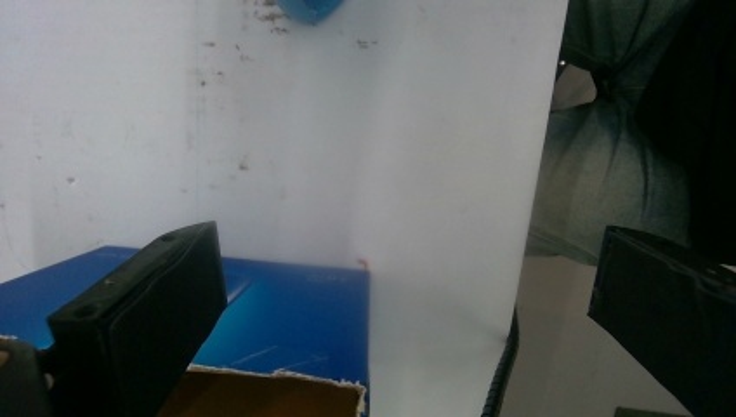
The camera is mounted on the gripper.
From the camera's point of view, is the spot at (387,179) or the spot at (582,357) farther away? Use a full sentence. Of the spot at (582,357) and the spot at (387,179), the more remote from the camera is the spot at (582,357).
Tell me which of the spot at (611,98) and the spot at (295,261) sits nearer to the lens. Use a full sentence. Between the spot at (611,98) and the spot at (295,261), the one that comes first in depth is the spot at (295,261).
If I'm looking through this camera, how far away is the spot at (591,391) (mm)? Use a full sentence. From the viewpoint of this photo, the spot at (591,391) is 1124 mm away.
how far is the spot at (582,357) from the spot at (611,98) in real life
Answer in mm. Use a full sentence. Measured in 3D, the distance from the spot at (611,98) to the spot at (582,357) is 901 mm.
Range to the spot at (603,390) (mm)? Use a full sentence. Along the camera's viewing axis, the spot at (603,390) is 1123 mm out.
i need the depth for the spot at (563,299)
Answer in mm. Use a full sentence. Along the camera's viewing axis, the spot at (563,299) is 1062 mm out.
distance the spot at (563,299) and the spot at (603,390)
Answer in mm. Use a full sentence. Measured in 3D, the distance from the spot at (563,299) to the spot at (603,390) is 331 mm.
